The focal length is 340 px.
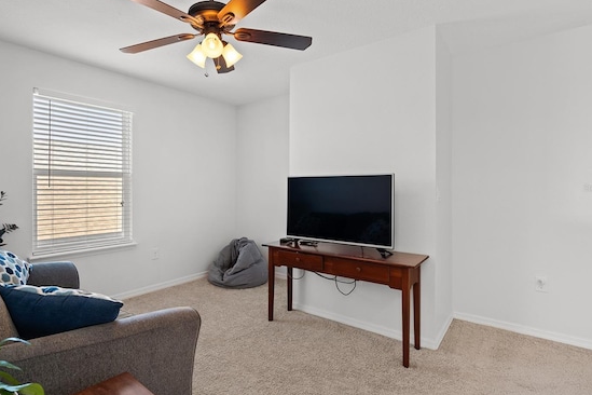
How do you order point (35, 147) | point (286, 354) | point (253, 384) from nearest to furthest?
point (253, 384)
point (286, 354)
point (35, 147)

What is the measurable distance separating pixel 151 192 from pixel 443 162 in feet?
10.1

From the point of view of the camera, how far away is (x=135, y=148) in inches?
145

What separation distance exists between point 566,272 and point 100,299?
3.25 m

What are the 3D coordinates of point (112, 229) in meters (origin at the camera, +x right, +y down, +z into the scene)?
(-1.98, 0.34, 3.56)

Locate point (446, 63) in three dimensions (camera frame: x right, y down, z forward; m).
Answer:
(1.33, -1.19, 3.05)

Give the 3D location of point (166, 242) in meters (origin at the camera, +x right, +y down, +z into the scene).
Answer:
(-1.57, 0.54, 4.04)

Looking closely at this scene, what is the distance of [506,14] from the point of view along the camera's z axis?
8.07ft

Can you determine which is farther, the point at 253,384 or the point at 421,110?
the point at 421,110

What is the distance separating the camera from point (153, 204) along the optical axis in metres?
3.90

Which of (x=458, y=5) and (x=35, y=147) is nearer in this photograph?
(x=458, y=5)

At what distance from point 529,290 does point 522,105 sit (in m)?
1.54

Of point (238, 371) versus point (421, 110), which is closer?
point (238, 371)

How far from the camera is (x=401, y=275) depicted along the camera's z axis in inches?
94.3

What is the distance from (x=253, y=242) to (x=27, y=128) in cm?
277

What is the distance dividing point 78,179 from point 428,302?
3.39m

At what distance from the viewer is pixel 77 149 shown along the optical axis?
3246 millimetres

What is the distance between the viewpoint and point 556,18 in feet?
8.36

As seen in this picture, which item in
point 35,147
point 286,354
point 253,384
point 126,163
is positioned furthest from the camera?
point 126,163

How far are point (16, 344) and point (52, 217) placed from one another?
2.48 metres

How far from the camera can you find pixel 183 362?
1426 mm

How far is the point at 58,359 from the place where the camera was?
111cm

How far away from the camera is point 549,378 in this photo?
7.41 ft
